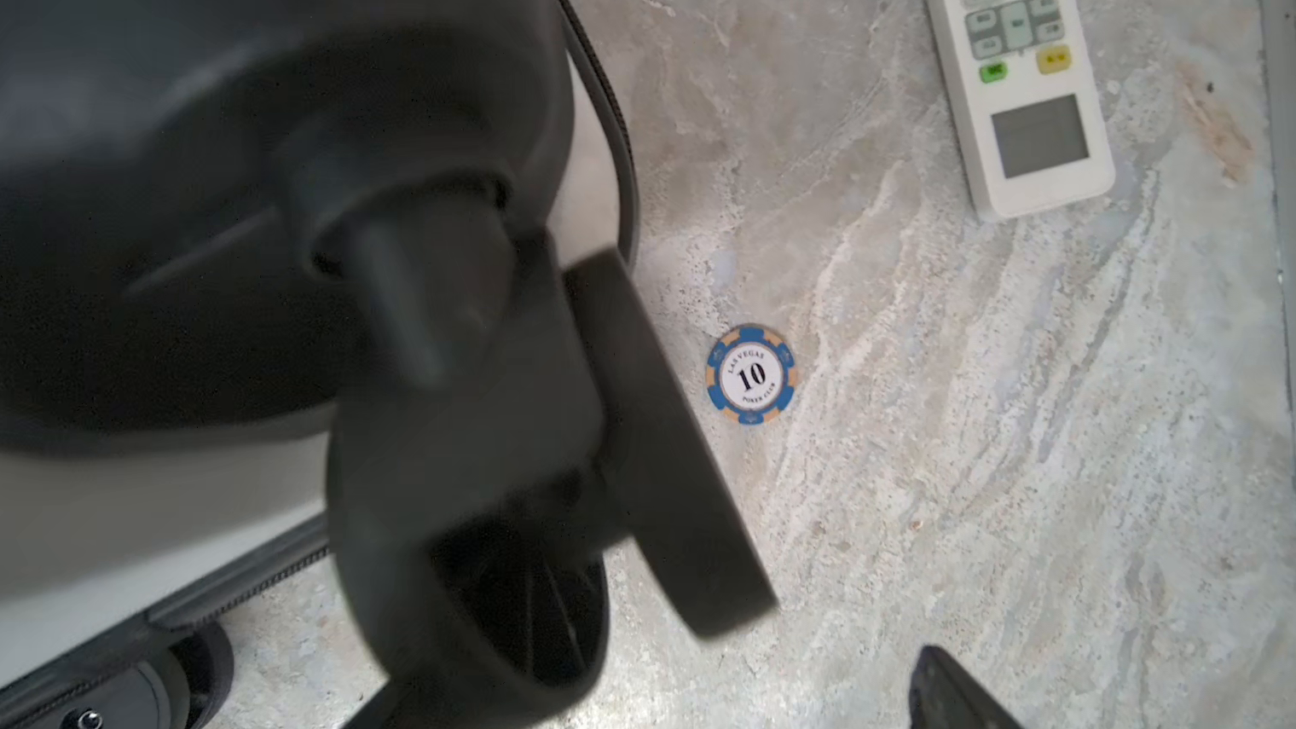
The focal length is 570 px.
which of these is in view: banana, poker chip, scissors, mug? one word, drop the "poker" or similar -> Chip
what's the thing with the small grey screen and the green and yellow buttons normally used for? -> It's a remote control, used to operate an appliance from a distance.
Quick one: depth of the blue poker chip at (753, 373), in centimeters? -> Approximately 25.6 centimeters.
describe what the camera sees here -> A marbled stone-like surface with a few small items on it, and a large dark wheeled object with zipped edges filling the left side.
